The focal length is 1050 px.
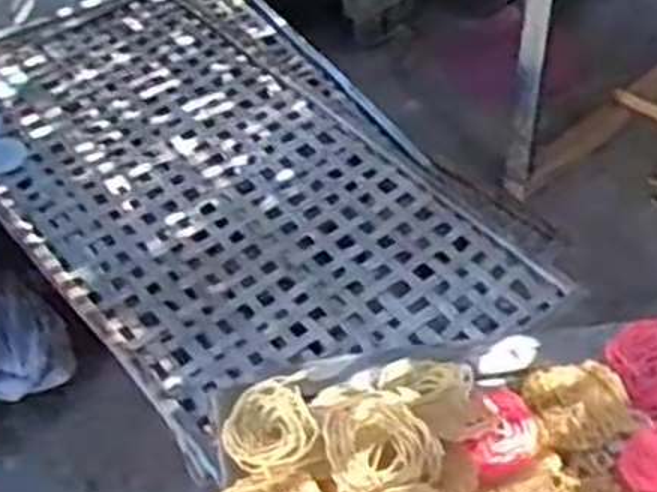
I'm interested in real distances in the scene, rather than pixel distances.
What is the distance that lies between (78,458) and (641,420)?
1.098m

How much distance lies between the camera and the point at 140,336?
1.394 metres

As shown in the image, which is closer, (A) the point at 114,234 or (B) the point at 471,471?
(B) the point at 471,471

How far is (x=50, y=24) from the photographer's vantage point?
5.930 ft

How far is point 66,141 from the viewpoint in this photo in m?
1.623

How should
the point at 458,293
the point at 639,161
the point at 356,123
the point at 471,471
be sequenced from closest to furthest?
1. the point at 471,471
2. the point at 458,293
3. the point at 356,123
4. the point at 639,161

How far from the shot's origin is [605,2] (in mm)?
2379

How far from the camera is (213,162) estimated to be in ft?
5.309

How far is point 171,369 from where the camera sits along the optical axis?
1.370m

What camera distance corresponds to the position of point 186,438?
4.297 feet

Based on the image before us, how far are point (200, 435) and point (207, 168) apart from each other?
46.4 cm

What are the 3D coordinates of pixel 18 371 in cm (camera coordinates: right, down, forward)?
(-46.9, 18.9, 160.0)

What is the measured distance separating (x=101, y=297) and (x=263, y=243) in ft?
0.788

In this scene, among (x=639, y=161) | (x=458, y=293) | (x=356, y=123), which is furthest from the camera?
(x=639, y=161)

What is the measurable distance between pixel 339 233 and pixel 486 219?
226mm

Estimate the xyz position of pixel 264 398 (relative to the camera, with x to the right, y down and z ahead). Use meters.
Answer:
(-0.040, 0.095, 0.658)

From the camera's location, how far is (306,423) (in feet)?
2.086

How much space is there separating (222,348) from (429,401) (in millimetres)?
766

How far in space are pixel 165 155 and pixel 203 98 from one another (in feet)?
0.485

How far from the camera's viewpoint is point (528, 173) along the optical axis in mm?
2045

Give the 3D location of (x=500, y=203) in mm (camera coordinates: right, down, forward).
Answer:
(265, -66, 1614)

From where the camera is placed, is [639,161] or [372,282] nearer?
[372,282]
